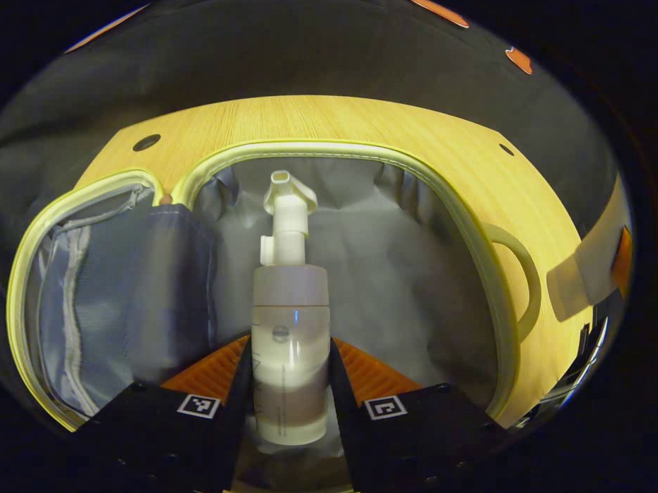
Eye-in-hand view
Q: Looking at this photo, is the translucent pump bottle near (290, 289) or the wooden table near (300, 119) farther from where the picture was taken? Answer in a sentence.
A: I think the wooden table.
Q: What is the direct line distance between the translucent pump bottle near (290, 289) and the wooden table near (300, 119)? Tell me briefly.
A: approx 0.363 meters
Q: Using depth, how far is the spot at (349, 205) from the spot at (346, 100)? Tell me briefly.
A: About 0.356 meters, straight-line.
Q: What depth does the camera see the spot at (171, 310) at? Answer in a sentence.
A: Its depth is about 0.109 meters.
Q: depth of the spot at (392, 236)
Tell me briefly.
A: Looks like 0.232 meters.
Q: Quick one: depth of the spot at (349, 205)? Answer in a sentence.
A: Its depth is about 0.240 meters.
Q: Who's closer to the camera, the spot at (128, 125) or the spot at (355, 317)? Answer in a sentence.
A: The spot at (355, 317) is nearer.
